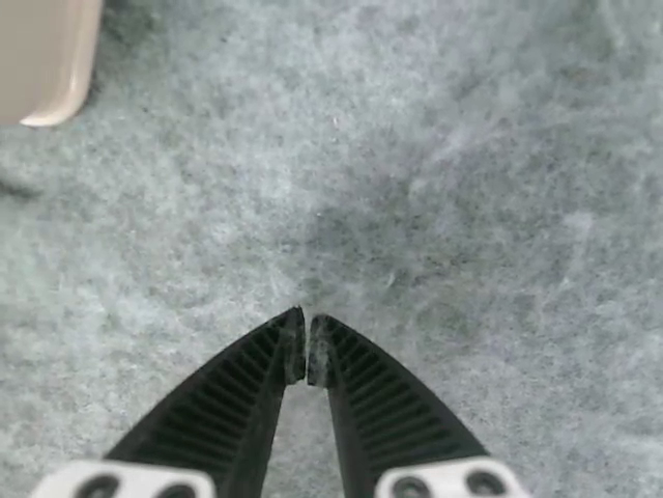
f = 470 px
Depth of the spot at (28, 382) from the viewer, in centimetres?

Roughly 13.5 cm from the viewpoint.

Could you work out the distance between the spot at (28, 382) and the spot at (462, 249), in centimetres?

12.8 cm or so.

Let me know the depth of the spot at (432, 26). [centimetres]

Its depth is about 11.4 cm.

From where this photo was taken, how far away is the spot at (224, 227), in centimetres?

Close to 12.5 cm.

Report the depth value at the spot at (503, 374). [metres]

The camera is 0.133 m from the spot at (503, 374).

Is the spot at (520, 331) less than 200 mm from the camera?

yes

